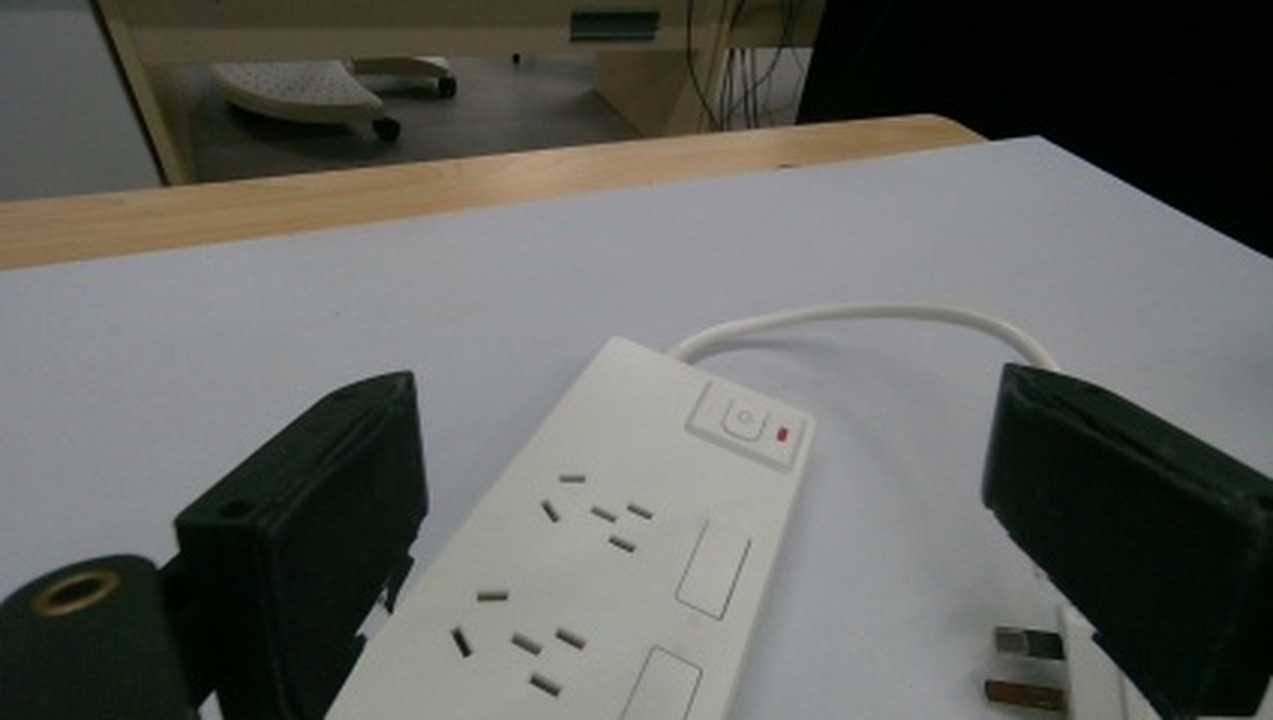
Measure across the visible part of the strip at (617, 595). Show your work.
Real size ≈ 8.4 cm
Edges: (473, 513), (739, 664)
Size in the image = sqrt((739 - 473)^2 + (664 - 513)^2) = 306 px
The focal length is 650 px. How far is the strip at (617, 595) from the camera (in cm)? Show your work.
Depth = focal length * real size / size in the image = 650 * 8.4 / 306 = 17.8 cm
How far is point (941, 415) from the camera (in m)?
0.283
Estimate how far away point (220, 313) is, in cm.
26.6
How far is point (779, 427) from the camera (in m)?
0.229
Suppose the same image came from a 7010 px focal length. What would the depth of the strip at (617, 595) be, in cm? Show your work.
Depth = focal length * real size / size in the image = 7010 * 8.4 / 306 = 192.4 cm
